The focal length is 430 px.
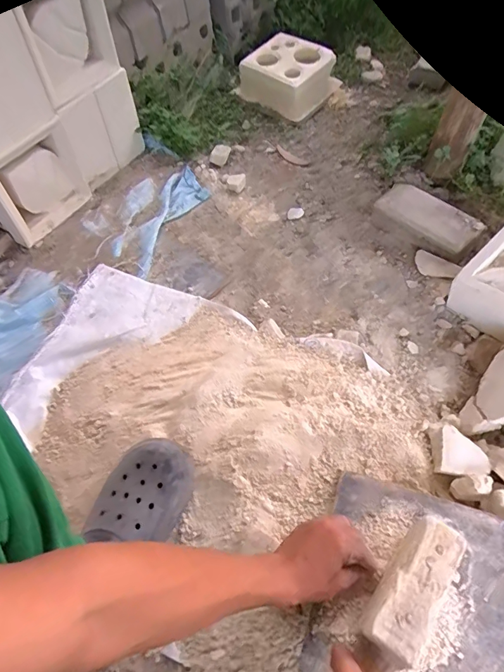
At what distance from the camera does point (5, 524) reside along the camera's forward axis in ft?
0.939

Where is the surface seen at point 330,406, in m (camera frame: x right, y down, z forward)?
(0.120, 0.107, 0.658)

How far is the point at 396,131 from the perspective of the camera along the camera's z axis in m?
1.062

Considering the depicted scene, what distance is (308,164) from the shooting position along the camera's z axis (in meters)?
1.109

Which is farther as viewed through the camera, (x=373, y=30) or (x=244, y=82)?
(x=373, y=30)

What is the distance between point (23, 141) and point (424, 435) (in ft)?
2.848

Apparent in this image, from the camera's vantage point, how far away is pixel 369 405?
0.672m

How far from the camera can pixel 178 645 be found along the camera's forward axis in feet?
1.819

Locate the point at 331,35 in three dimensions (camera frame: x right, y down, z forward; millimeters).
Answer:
(260, -983, 1413)

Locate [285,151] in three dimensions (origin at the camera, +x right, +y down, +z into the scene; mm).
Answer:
(88, -491, 1150)

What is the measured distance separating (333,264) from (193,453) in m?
0.498

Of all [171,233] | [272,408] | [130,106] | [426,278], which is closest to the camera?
[272,408]

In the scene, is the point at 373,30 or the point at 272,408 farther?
the point at 373,30

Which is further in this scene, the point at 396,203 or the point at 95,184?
the point at 95,184

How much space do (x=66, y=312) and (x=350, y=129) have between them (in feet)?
2.976

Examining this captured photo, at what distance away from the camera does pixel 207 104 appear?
1.251 m

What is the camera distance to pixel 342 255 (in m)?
0.916

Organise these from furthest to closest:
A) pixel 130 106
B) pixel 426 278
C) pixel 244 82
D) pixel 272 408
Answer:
pixel 244 82 > pixel 130 106 > pixel 426 278 > pixel 272 408

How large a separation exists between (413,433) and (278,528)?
0.249 metres

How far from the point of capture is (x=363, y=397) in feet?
2.231

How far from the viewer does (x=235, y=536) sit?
1.911ft

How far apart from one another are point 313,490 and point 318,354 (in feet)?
0.770

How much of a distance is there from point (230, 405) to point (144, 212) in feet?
1.881
